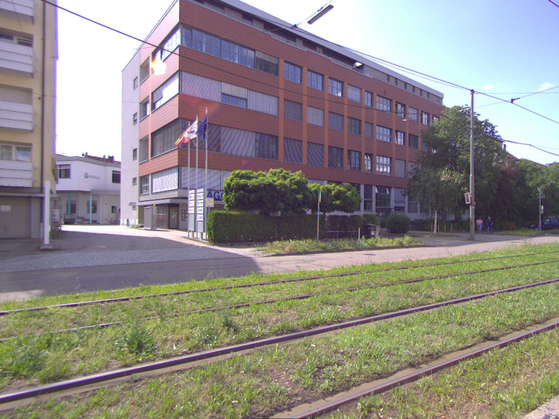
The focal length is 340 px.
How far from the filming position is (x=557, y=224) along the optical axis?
42435 mm

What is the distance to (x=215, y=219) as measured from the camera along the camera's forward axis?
58.4 feet

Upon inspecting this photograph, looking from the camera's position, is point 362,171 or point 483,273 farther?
point 362,171

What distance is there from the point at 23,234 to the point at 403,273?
19763 millimetres

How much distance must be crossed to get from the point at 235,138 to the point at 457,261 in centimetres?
2804

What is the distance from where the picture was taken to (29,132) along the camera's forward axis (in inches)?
734

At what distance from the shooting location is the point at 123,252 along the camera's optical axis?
13714mm

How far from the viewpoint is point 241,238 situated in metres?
18.7

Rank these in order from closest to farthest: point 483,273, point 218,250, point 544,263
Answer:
point 483,273 < point 544,263 < point 218,250

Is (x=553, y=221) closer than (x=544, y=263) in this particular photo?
No

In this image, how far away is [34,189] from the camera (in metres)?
18.8

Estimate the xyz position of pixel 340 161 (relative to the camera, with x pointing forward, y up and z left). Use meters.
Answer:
(45.08, 6.00, -7.99)

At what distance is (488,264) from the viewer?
1036 cm

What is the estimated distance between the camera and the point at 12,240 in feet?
55.6

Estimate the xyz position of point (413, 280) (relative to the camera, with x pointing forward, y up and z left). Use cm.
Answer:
(741, -149, -291)

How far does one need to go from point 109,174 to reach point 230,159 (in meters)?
37.7

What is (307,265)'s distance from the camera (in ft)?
35.5

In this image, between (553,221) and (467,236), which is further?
(553,221)

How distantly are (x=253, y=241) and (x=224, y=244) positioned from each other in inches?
74.9

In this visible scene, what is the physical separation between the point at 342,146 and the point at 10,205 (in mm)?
35661

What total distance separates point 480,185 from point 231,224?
95.9 ft

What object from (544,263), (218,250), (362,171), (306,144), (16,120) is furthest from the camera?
(362,171)

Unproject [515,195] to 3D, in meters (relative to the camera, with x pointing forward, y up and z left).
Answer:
(41.90, 1.70, -28.96)
